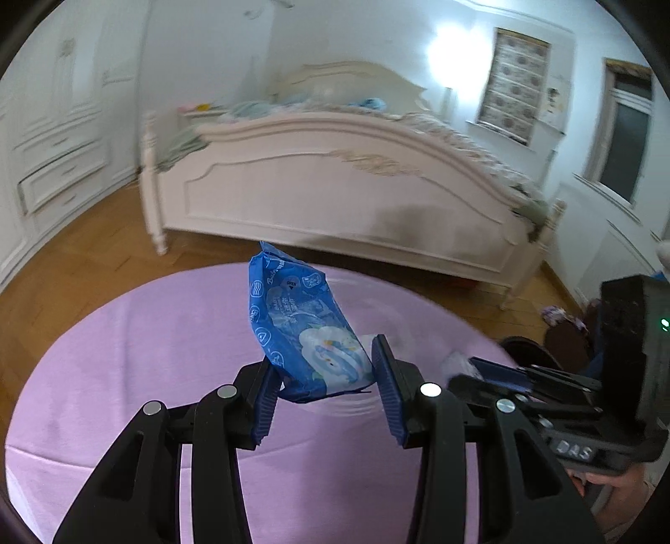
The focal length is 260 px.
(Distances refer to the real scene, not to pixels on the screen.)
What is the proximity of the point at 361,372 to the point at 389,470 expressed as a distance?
0.119m

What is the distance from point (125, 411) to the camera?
139 mm

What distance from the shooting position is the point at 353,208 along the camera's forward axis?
0.991 meters

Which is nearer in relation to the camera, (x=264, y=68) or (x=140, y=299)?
(x=140, y=299)

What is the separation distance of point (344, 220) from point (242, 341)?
0.871m

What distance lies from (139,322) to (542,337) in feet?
5.837

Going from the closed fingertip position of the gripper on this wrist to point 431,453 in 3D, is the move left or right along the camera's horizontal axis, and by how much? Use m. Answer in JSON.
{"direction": "right", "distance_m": 0.026}

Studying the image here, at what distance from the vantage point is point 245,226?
41.89 inches

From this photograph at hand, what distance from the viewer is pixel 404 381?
82 mm

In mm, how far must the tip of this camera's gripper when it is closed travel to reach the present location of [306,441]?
94

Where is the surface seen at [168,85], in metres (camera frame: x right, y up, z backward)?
(-1.550, 1.877, -1.588)

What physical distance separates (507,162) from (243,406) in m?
3.094

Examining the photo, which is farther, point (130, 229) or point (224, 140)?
point (130, 229)

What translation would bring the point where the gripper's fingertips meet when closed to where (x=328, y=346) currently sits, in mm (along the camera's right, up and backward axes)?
(0, 5, 18)

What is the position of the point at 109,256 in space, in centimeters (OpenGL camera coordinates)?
(-121.3, 12.9, -104.0)

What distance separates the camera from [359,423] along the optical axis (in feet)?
0.601

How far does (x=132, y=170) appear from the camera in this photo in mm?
1781

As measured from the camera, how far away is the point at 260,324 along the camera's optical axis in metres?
0.111

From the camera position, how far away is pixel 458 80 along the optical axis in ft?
6.610

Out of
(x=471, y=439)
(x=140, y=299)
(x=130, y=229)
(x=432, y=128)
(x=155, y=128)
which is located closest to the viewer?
(x=471, y=439)

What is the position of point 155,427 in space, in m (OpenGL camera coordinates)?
(-0.052, -0.044, -0.055)

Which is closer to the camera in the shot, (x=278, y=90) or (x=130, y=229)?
(x=130, y=229)

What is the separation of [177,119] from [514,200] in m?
2.778

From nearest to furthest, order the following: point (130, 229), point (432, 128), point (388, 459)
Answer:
point (388, 459), point (130, 229), point (432, 128)

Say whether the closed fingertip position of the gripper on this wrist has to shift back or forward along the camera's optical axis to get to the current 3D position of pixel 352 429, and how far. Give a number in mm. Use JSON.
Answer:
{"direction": "forward", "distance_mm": 47}

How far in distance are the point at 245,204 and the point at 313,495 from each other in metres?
1.034

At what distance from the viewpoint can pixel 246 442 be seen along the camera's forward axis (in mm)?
64
